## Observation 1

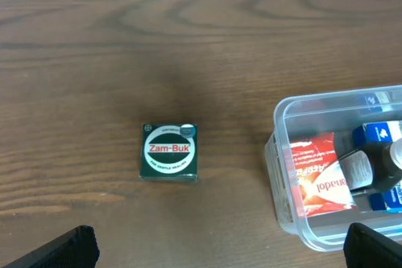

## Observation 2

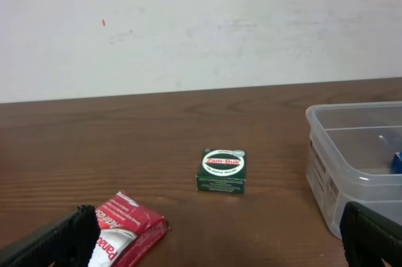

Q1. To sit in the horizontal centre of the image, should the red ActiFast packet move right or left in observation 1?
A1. Left.

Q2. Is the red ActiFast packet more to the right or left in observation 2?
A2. Left.

